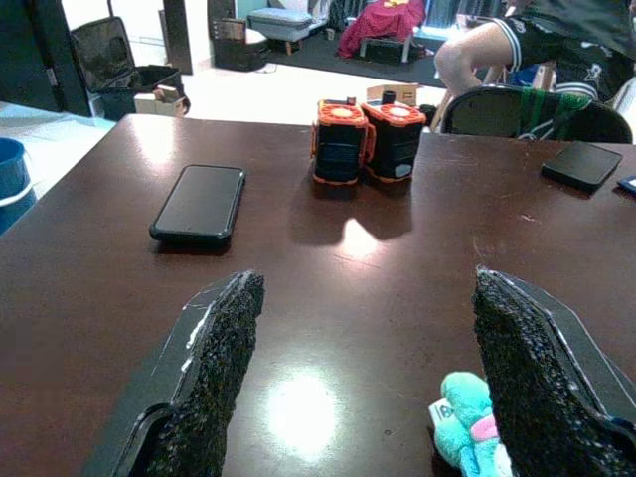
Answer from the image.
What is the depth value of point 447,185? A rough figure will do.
506 mm
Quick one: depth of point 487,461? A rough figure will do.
192 mm
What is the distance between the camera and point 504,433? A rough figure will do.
88 mm
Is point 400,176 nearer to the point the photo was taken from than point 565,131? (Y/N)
Y
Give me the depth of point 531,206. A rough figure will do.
485 mm
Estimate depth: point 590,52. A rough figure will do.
1153 mm
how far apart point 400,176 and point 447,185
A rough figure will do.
61 mm
